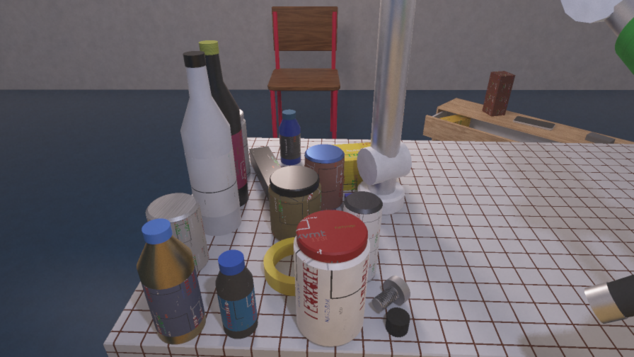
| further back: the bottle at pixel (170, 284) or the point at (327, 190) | point at (327, 190) |
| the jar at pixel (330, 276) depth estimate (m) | 0.42 |
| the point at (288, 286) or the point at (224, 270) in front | point at (224, 270) |
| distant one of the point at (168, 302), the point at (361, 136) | point at (361, 136) |
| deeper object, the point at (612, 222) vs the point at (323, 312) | point at (612, 222) |
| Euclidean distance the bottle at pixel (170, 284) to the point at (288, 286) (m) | 0.17 |
